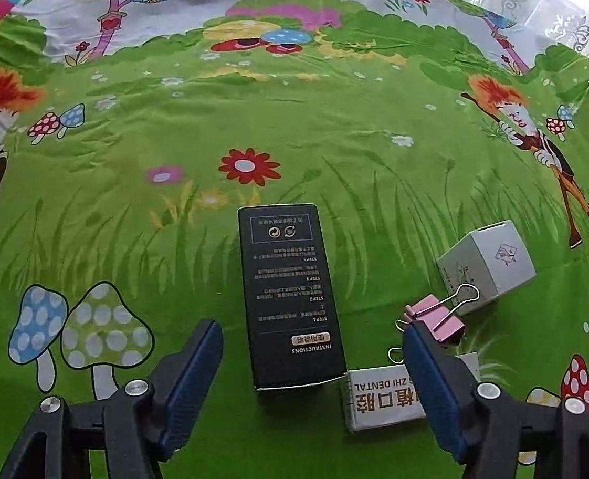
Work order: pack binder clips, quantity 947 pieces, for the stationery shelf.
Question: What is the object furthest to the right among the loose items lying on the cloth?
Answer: It is a small white box.

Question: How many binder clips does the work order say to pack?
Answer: 947 pieces

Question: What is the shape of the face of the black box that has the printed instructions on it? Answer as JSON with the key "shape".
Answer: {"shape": "rectangle"}

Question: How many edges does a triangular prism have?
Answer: A triangular prism has nine edges.

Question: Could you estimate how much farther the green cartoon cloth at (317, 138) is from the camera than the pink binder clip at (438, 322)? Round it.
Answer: 3 inches.

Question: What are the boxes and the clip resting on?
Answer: They are resting on a green cloth printed with cartoon flowers, mushrooms and figures.

